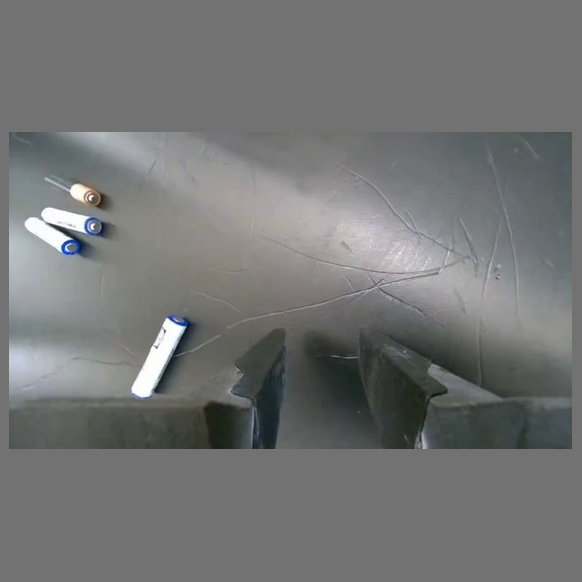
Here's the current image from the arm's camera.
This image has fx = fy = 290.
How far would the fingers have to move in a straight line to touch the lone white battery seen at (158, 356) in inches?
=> 3.2
